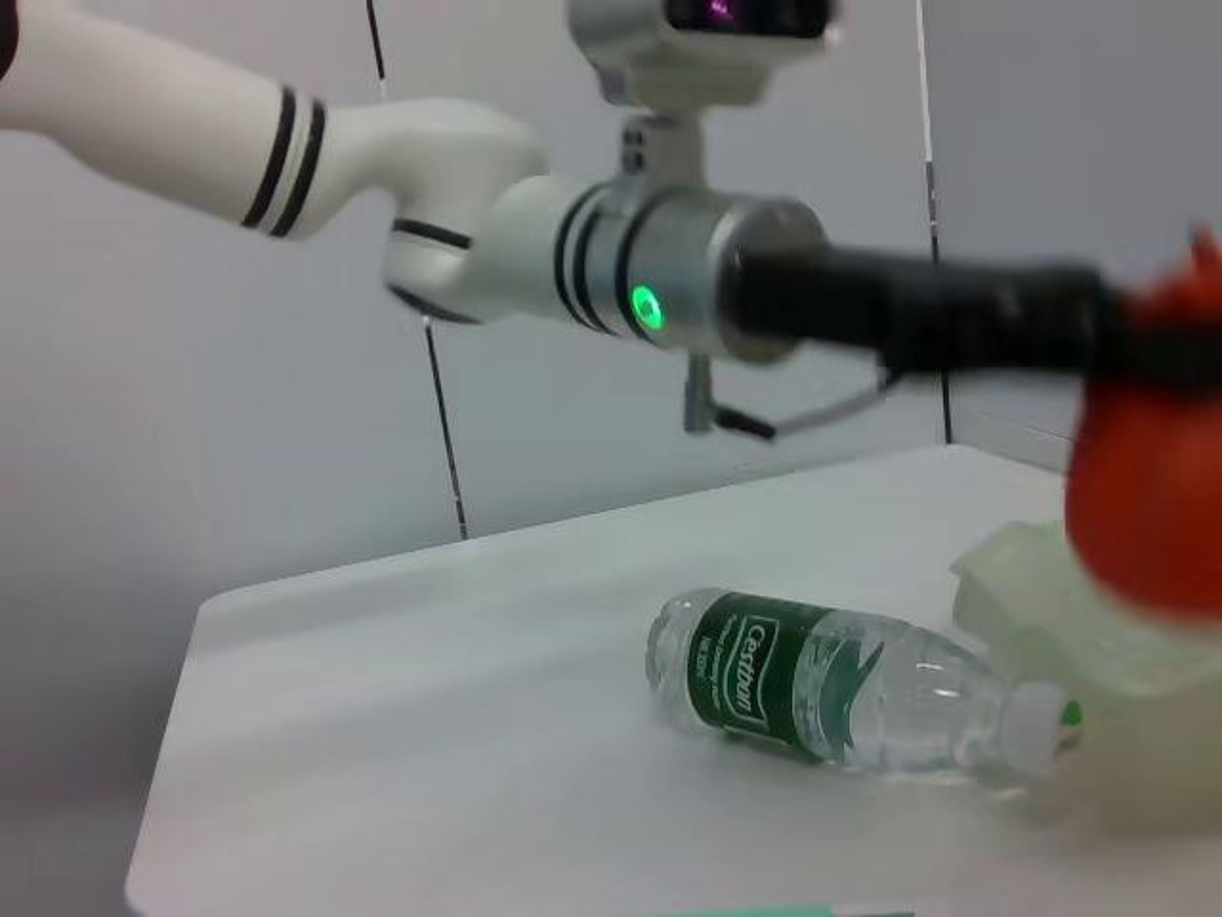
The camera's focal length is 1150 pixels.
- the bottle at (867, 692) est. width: 6 cm
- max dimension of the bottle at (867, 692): 19 cm
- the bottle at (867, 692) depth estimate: 45 cm
